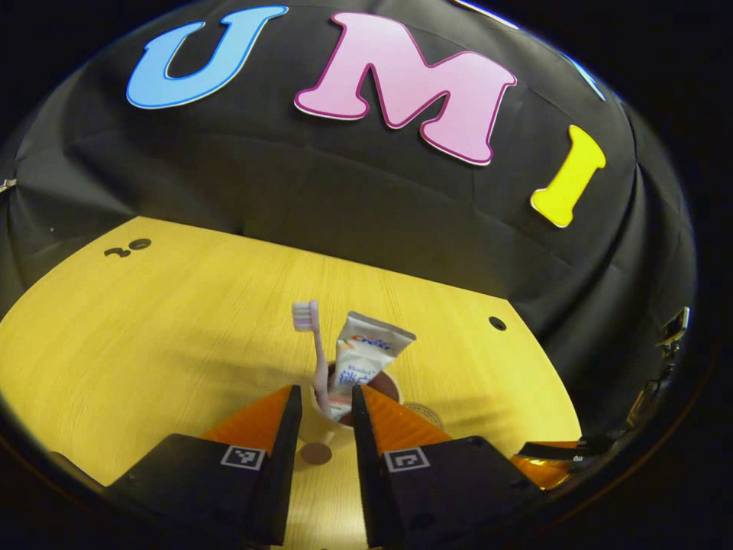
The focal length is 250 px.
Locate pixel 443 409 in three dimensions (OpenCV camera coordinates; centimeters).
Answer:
(11.2, 20.1, 27.3)

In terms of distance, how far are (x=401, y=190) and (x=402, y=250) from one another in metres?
0.151

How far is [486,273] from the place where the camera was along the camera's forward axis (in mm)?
561

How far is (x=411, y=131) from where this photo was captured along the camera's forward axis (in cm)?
34.3

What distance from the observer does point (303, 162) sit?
373 mm

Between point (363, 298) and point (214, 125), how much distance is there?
0.458 m

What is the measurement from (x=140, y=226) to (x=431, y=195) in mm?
669

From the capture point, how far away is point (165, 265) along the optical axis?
1.083 ft

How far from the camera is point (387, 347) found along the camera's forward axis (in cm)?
15.6

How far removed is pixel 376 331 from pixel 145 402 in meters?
0.257

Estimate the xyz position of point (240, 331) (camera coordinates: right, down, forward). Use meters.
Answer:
(-0.164, 0.085, 0.285)

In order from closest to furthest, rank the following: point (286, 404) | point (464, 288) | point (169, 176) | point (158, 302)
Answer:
point (286, 404) → point (158, 302) → point (169, 176) → point (464, 288)

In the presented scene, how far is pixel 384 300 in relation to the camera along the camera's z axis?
0.450 metres

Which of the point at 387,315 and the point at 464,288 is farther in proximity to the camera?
the point at 464,288

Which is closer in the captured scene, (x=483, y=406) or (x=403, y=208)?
(x=483, y=406)

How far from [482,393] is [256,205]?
557 mm

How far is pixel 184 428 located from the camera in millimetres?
142

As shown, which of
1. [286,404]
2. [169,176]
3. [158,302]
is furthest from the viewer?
[169,176]

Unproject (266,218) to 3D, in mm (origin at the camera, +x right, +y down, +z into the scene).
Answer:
(-201, -132, 457)

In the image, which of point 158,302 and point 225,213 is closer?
point 158,302

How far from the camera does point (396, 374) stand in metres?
0.308

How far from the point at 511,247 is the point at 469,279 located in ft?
0.461

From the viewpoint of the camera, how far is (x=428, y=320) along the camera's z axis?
43.8 cm
